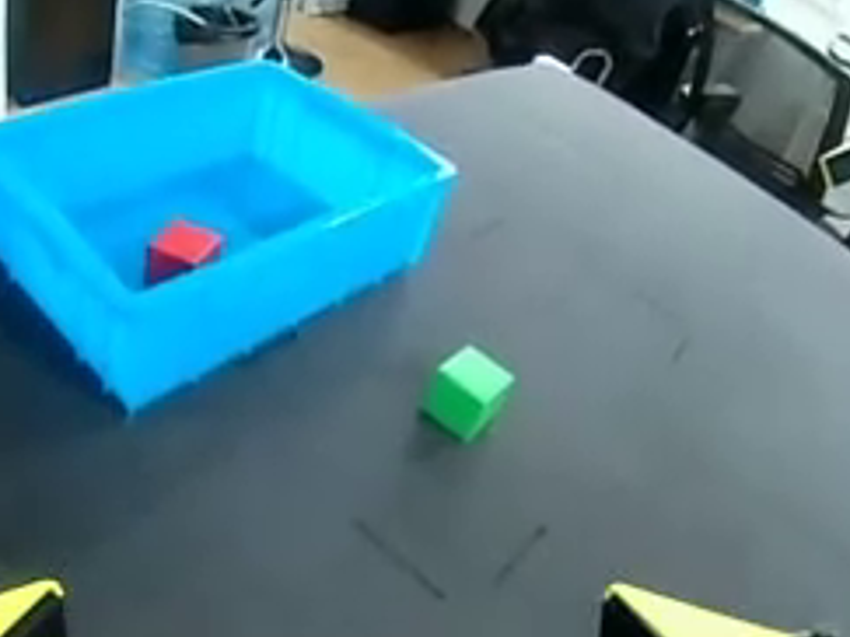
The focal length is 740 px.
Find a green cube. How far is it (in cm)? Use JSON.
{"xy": [466, 393], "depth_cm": 34.5}
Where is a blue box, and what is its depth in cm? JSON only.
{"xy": [99, 330], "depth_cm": 31.3}
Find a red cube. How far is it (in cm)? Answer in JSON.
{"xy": [183, 243], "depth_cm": 37.3}
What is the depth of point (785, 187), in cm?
140.2
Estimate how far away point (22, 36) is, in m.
1.787
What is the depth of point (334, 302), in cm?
41.1
